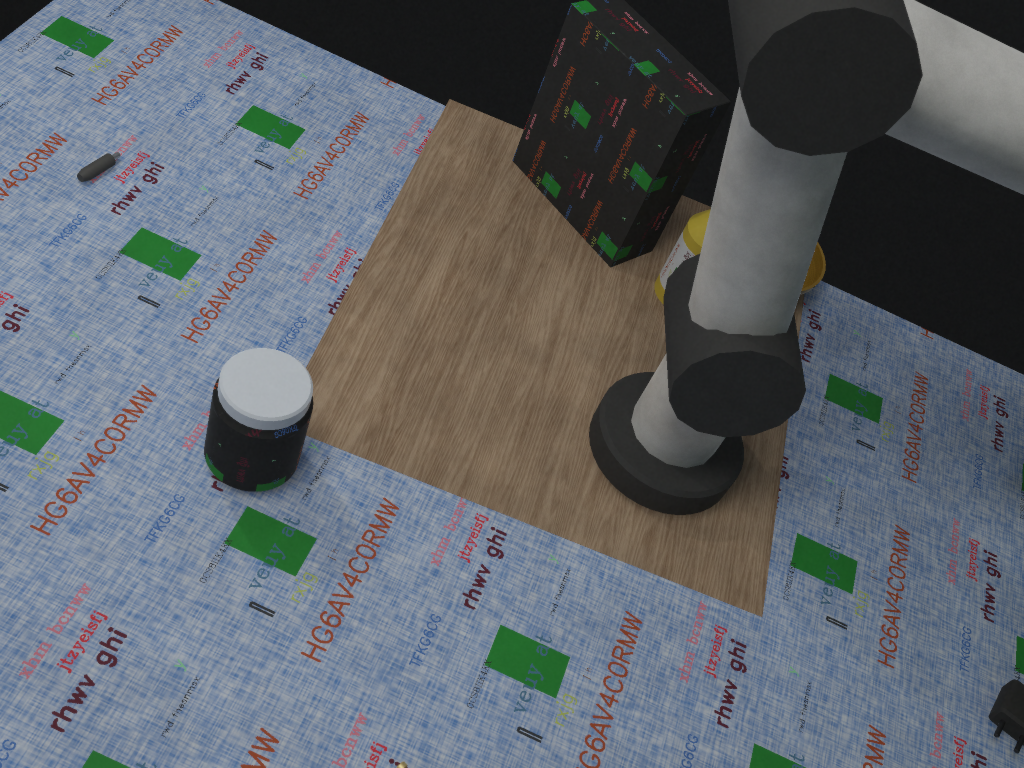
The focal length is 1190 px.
How far back from the lens is the plug at pixel (97, 167), in millimetres? A rough figure will do. 1082 millimetres
Could you estimate how much farther the charger at pixel (1010, 712) is from the camera than the surface at (817, 210), in millimetres? A rough figure will do. 166 millimetres
Is the jar at pixel (258, 419) further back in the scene than the box at pixel (617, 128)? nope
